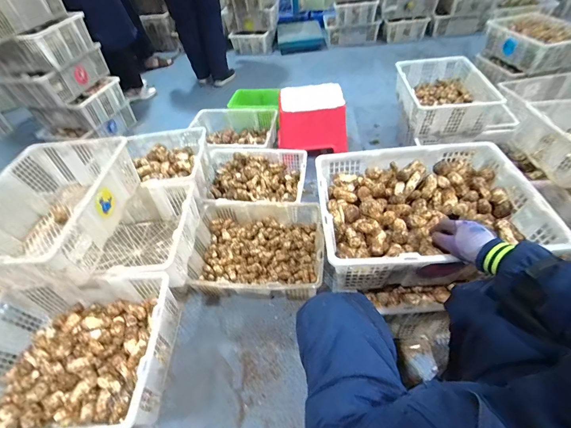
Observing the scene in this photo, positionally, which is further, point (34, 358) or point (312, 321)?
point (34, 358)

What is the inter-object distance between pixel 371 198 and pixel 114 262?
2.865 ft

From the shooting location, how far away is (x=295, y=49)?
2.401 meters

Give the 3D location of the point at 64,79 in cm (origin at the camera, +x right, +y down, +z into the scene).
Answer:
(-106.7, -64.9, 137.5)

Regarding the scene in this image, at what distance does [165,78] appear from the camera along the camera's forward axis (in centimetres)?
205.4

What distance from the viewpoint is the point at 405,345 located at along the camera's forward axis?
0.872 metres

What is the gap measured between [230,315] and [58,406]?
47.9 cm

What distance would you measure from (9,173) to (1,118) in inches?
55.68

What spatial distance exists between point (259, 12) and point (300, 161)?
1632 mm

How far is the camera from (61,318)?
0.830 metres

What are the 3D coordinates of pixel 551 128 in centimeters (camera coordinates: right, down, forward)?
(96.9, -31.1, 103.7)

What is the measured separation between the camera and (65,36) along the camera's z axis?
1.345 meters

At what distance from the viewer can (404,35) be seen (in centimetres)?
236.1

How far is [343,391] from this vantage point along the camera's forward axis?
0.441 m

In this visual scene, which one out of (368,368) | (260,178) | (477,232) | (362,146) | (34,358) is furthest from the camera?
(362,146)

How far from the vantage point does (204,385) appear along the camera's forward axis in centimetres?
85.3

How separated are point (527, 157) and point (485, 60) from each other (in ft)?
3.397

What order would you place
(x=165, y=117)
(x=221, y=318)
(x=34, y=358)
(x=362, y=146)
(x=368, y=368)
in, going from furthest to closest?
(x=165, y=117) → (x=362, y=146) → (x=221, y=318) → (x=34, y=358) → (x=368, y=368)

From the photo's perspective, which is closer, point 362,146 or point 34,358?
point 34,358

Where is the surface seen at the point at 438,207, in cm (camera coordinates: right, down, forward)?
(38.3, -1.7, 71.0)

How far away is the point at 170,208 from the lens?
1047 millimetres

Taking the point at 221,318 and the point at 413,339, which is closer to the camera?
the point at 413,339

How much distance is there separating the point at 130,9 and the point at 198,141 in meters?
1.588
